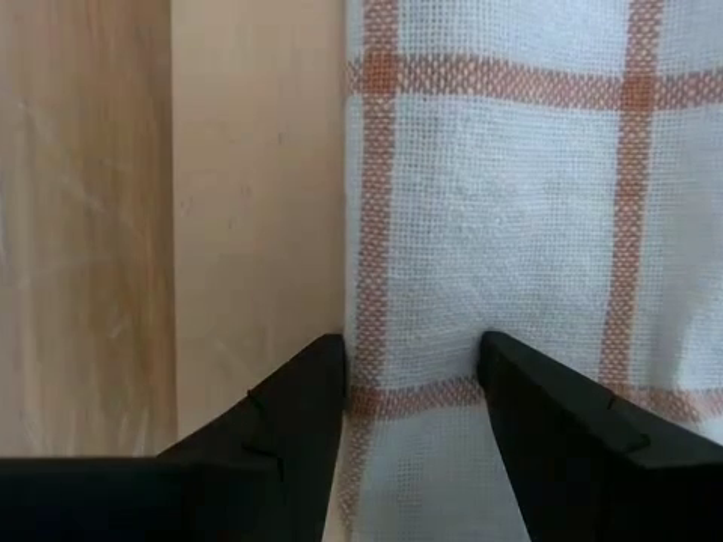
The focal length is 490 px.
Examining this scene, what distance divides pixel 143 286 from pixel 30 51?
0.046m

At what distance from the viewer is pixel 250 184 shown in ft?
0.307

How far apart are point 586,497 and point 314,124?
0.076 m

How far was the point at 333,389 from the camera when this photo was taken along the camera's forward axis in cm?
8.5

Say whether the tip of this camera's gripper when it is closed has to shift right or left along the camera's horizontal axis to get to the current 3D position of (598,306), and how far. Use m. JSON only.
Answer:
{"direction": "right", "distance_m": 0.038}

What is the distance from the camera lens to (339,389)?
0.300 ft

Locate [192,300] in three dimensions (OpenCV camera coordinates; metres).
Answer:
(-0.033, 0.006, 0.097)

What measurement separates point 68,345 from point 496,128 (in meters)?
0.094

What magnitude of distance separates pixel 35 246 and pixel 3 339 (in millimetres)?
20

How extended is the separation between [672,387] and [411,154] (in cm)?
7.6

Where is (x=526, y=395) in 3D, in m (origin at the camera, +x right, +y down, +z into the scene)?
(0.028, 0.021, 0.081)

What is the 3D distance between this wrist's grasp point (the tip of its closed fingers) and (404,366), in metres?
0.010

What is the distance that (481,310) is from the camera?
100mm

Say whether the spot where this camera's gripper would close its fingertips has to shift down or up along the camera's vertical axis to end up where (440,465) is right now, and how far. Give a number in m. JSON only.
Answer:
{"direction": "down", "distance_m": 0.024}

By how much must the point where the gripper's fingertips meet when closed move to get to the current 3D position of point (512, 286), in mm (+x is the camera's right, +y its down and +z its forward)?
(19, -16, -9)

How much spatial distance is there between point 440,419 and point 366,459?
0.018 metres

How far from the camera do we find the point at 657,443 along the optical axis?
0.059 m

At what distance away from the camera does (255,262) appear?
9.6 centimetres

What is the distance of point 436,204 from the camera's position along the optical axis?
94 mm

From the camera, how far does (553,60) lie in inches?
3.73

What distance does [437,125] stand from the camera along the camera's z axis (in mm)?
92

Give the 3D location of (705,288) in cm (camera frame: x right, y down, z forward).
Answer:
(7.3, 0.4, 10.1)
